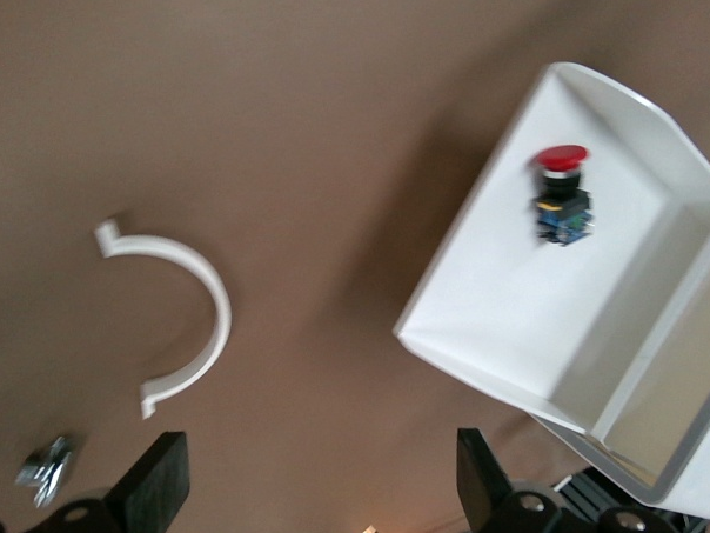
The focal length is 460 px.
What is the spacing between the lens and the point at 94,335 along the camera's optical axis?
0.421m

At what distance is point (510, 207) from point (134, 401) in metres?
0.407

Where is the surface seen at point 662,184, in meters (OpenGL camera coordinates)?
(0.302, 0.081, -0.444)

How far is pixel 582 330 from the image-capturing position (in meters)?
0.461

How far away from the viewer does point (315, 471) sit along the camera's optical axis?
580 mm

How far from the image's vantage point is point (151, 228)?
1.350ft

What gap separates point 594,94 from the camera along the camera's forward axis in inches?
14.23

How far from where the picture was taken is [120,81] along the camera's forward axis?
36.7cm

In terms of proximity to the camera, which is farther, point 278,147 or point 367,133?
point 367,133

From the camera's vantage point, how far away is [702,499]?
376 mm

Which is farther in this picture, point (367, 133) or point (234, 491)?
point (234, 491)

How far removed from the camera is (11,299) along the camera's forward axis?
385mm

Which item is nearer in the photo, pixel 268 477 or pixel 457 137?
pixel 457 137

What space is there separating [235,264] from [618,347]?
0.395m

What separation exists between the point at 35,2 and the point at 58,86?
0.185ft

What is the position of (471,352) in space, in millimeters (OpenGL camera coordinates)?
(109, -80, -424)

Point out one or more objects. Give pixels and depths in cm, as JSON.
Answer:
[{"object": "button", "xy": [562, 193], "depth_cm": 38.3}, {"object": "drawer", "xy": [515, 320], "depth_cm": 43.2}]

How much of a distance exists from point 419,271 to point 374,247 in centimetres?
7.0
